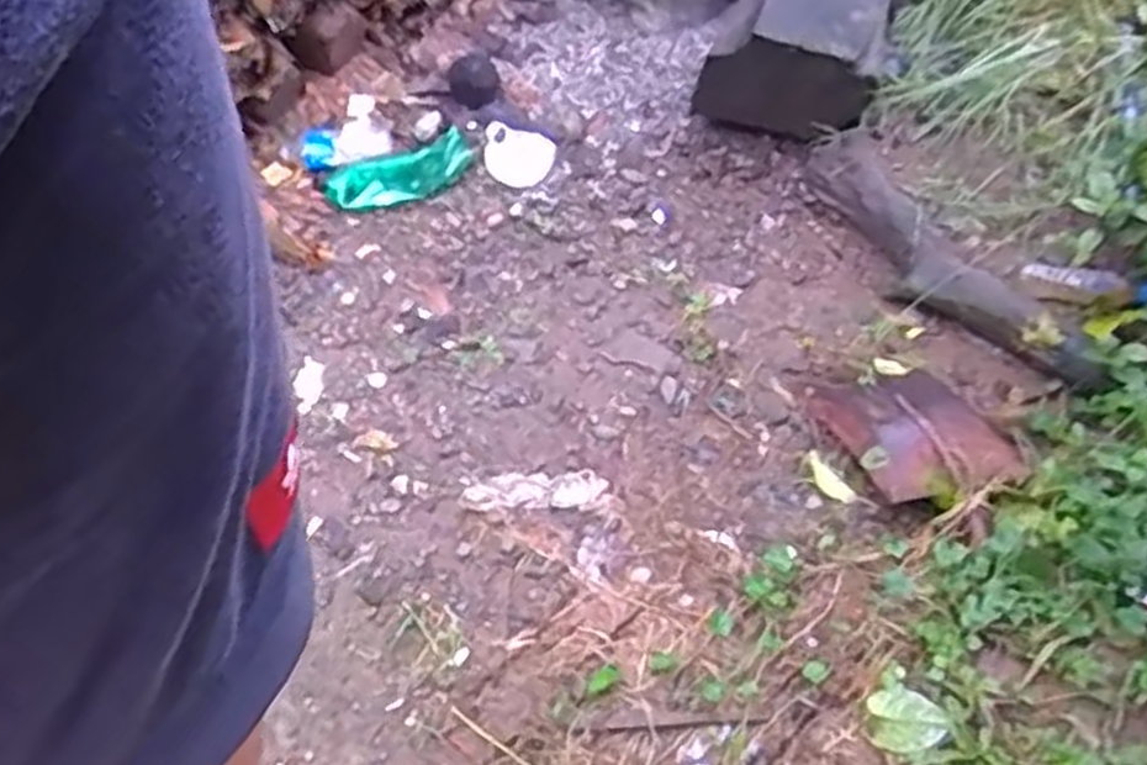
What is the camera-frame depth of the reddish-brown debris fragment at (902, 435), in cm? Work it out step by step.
Opposite edges: (806, 395), (1027, 474)
Actual size parallel to the image plane ≈ 33.2 cm
Apparent size = √((1027 − 806)² + (474 − 395)²) = 235 px
Focal length ≈ 990 px
Depth = focal length × actual size / apparent size = 990 × 33.2 / 235 = 139.9 cm
